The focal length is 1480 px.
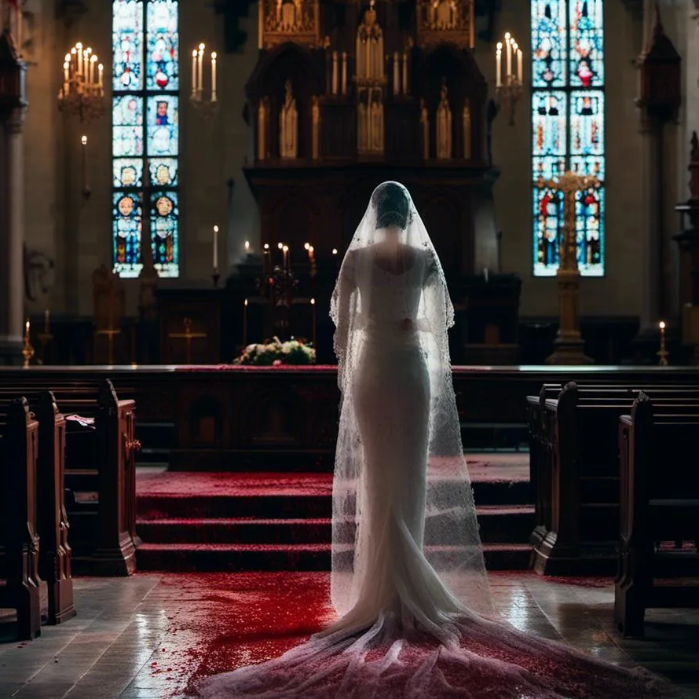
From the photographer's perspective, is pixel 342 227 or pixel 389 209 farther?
pixel 342 227

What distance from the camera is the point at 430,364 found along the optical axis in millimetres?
7358

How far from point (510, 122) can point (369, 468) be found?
14.5m

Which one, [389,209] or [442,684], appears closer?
[442,684]

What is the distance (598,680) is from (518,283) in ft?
49.1

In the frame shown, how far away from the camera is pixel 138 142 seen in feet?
83.3

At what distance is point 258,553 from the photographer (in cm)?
943

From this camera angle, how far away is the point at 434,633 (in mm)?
6482

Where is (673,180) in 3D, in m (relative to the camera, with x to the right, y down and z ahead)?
(5.07, -2.65, 23.22)

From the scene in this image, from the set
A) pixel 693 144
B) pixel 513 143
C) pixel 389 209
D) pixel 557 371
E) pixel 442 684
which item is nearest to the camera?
pixel 442 684

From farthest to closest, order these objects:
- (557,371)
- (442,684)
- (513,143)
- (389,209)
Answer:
1. (513,143)
2. (557,371)
3. (389,209)
4. (442,684)

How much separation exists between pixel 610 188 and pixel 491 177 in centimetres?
290

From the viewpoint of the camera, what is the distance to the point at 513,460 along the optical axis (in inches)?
514

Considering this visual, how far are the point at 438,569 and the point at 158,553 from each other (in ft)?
8.78

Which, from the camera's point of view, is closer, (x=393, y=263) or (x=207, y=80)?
(x=393, y=263)

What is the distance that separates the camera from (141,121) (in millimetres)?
25432

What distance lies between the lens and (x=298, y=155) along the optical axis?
21474 mm

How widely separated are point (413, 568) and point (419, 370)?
972 millimetres

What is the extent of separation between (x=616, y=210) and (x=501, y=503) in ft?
49.6

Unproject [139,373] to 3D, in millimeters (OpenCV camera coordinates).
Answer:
(-1752, 200, 12333)

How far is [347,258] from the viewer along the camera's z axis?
23.6 feet

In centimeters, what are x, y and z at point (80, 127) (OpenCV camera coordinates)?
(-456, -376, 2503)

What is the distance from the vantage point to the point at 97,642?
700 cm
